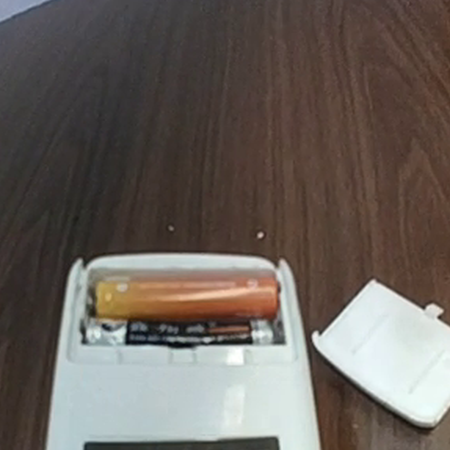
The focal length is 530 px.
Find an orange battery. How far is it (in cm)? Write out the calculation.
Location: (176, 295)
Opposite edges: (94, 295), (278, 295)
Size in pixels = 278 - 94 = 184 px
Real size ~ 4.2 cm
Depth = focal length * real size / size in pixels = 530 * 4.2 / 184 = 12.1 cm
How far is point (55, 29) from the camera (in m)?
0.472
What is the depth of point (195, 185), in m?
0.244
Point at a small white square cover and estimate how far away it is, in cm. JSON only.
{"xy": [389, 344], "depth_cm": 15.9}
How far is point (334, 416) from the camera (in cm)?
15.5
